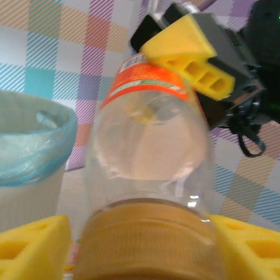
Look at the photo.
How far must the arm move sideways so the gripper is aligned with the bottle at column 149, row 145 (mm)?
My estimate is 5 millimeters right.
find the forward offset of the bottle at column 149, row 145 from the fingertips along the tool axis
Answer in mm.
The bottle at column 149, row 145 is 10 millimeters ahead.
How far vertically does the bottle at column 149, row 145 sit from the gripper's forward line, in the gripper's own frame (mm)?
Shift 32 millimeters up to line up.
